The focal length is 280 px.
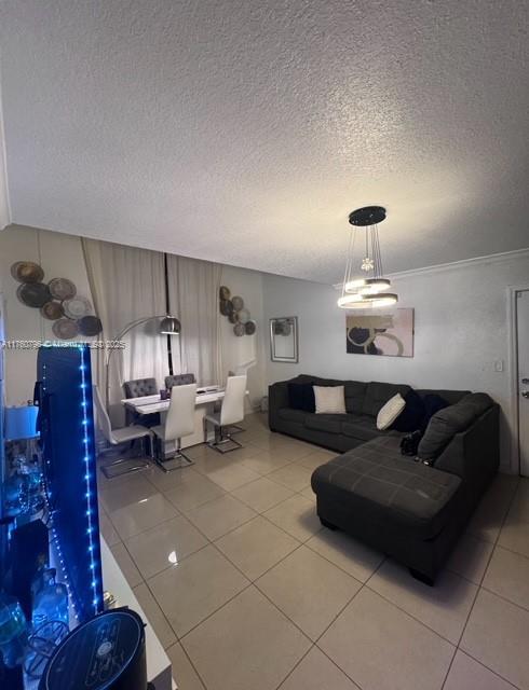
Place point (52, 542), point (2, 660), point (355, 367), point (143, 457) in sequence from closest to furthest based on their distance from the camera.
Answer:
point (2, 660)
point (52, 542)
point (143, 457)
point (355, 367)

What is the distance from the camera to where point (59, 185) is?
1.54 meters

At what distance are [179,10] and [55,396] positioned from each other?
116cm

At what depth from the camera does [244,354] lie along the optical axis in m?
5.61

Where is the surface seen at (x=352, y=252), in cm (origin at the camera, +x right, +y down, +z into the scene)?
(90, -94, 290)

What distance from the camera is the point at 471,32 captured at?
31.9 inches

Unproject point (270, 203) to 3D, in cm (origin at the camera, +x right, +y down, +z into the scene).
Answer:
(4, -90, 180)

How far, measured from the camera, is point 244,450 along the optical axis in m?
3.81

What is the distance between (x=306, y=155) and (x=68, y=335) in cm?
358

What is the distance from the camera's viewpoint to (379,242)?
2596 mm

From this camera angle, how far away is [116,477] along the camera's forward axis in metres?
3.13

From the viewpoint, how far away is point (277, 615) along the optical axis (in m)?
1.55

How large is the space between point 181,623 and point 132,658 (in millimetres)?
1360

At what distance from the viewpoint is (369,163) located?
1396mm

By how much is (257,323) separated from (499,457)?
4.18m

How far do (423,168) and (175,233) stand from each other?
1738 millimetres

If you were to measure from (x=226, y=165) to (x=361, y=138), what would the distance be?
629mm

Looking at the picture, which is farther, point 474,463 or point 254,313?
point 254,313

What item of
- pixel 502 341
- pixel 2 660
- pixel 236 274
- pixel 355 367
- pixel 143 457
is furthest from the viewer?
pixel 236 274

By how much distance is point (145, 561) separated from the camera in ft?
6.42

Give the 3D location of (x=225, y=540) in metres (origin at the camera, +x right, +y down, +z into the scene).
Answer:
(-0.29, 1.46, 2.12)

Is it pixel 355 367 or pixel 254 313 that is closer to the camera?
pixel 355 367
